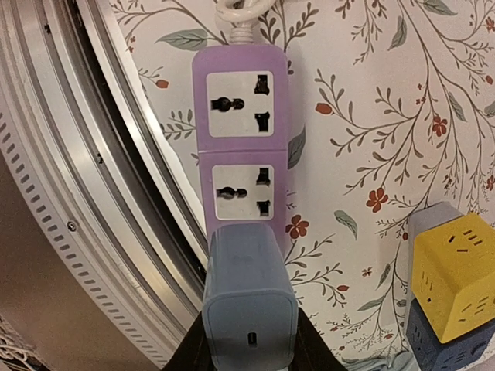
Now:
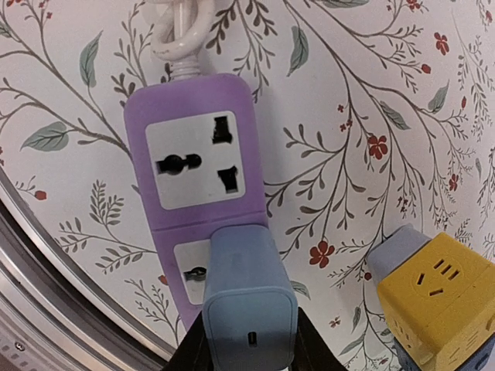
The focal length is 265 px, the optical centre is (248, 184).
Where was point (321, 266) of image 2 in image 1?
[374, 210]
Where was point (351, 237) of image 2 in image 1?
[402, 194]
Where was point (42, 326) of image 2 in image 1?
[105, 209]
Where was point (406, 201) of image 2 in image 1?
[450, 180]
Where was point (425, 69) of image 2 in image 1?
[488, 80]
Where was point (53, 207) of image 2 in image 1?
[171, 97]
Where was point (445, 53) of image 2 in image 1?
out of view
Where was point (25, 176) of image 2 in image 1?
[152, 65]
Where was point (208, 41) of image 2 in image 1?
[336, 7]
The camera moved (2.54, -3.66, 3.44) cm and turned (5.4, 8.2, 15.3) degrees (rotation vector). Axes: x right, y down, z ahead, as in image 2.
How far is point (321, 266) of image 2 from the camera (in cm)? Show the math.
Same point in image 1: (374, 210)
Lens distortion: too large to triangulate
Estimated depth ≈ 15.8 cm
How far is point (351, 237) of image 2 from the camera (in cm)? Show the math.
Same point in image 1: (402, 194)
Lens distortion: too large to triangulate
Estimated depth ≈ 15.6 cm
